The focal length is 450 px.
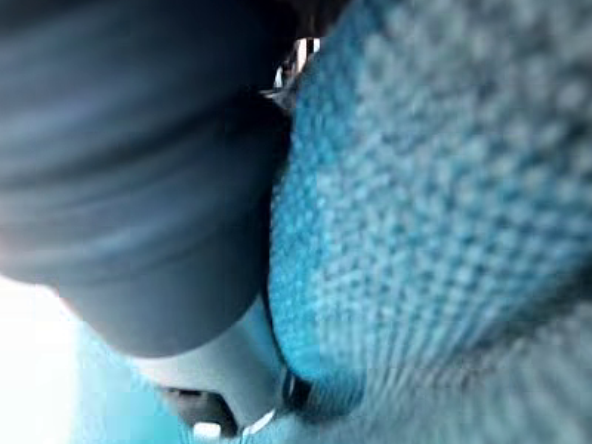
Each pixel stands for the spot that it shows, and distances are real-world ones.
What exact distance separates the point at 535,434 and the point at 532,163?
0.041 meters

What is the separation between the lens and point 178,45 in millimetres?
73

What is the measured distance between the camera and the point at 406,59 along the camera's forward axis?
6.3 centimetres

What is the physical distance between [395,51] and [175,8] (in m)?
0.035

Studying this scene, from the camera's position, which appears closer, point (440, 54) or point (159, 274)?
point (440, 54)

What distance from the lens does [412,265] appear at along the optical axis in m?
0.075

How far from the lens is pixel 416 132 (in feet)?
0.253

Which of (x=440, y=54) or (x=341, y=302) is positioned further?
(x=341, y=302)

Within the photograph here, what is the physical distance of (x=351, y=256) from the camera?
0.083m

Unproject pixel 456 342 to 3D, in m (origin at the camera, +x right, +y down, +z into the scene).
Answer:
(0.025, 0.019, 0.069)

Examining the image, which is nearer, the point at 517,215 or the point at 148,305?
the point at 517,215

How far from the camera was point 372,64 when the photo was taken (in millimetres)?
67

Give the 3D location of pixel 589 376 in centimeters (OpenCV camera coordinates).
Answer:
(3.2, 1.7, 4.8)

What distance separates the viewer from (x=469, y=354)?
0.068 meters

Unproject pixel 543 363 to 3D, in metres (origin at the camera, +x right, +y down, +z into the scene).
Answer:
(0.033, 0.019, 0.058)

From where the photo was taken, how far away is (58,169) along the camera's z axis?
79 millimetres

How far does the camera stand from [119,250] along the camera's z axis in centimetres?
8.3

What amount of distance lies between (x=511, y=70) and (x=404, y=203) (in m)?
0.032

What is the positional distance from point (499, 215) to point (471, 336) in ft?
0.061

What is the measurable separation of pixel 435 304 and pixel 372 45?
40 mm

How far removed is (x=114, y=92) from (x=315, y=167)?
3.6 centimetres
